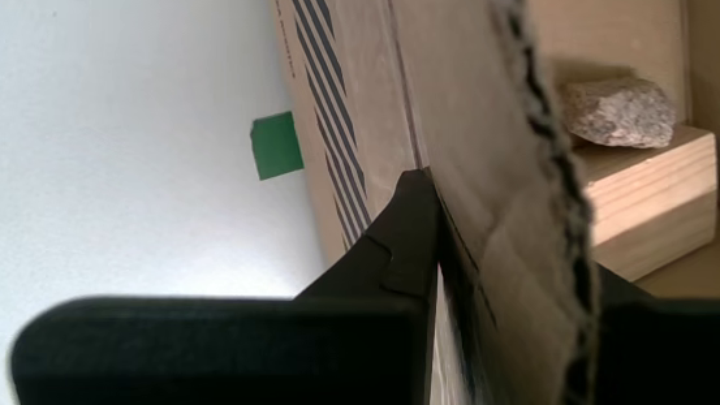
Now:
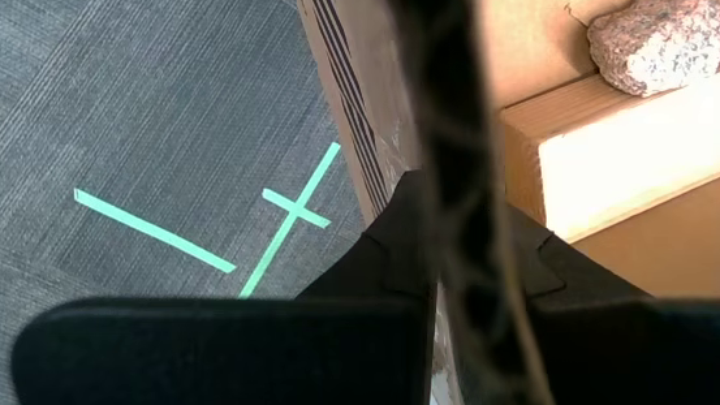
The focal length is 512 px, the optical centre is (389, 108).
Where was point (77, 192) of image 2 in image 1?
hidden
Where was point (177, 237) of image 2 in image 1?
hidden
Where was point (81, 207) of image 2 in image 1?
hidden
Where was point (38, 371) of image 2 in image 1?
on the gripper
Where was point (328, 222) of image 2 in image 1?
hidden
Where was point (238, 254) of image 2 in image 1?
hidden
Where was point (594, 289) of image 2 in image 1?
on the gripper
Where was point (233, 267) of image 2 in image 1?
hidden
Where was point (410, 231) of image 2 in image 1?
on the gripper
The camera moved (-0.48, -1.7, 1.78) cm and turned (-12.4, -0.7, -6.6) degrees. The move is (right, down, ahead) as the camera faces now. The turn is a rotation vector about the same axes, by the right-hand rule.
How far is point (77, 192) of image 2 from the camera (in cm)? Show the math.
Same point in image 1: hidden, so can't triangulate
Depth by eye ≈ 25.1 cm
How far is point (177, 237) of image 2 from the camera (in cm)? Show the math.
Same point in image 1: hidden, so can't triangulate
Depth by eye ≈ 27.0 cm
